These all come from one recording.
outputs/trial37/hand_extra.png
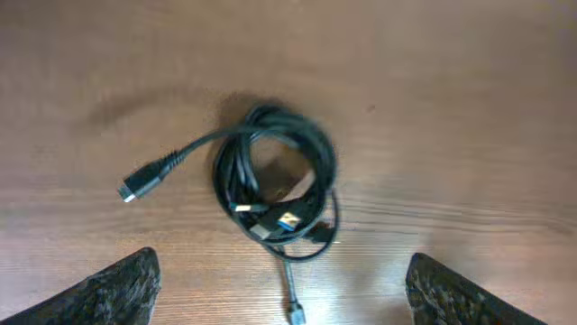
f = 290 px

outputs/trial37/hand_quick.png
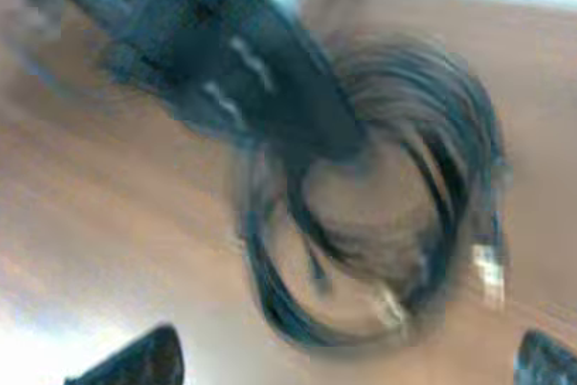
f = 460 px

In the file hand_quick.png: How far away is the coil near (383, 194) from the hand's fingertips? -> 36.8 centimetres
